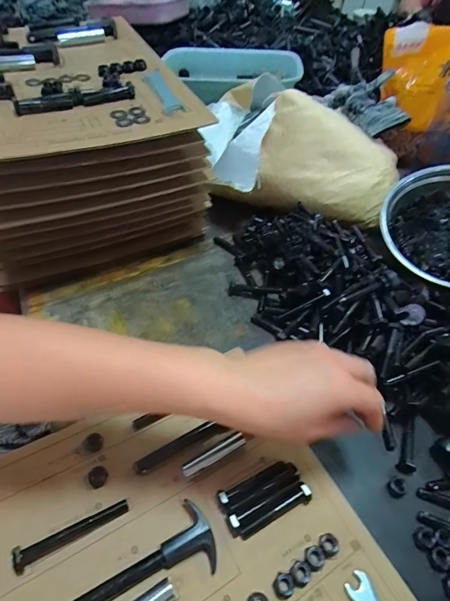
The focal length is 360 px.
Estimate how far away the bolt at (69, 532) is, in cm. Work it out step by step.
Edge pixels: (12, 565), (125, 499)
Real span ≈ 10.9 cm
Apparent span = √((125 - 12)² + (565 - 499)²) = 131 px
Distance from the camera = focal length · real span / apparent span = 360 · 10.9 / 131 = 30.0 cm
